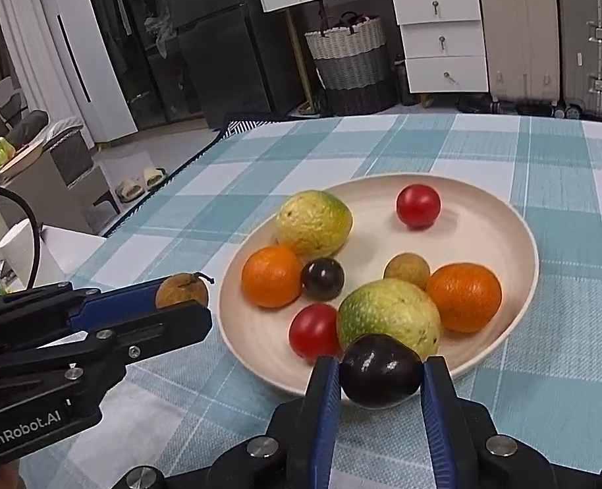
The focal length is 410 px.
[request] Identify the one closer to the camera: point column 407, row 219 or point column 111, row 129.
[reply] Point column 407, row 219.
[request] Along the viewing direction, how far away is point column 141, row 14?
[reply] 2296 millimeters.
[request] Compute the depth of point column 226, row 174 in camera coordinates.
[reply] 531 millimeters.
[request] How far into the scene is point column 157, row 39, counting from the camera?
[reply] 2385 millimeters.
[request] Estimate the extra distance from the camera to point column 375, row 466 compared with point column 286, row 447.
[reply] 94 millimeters.
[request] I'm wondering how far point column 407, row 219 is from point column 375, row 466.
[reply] 182 millimeters.
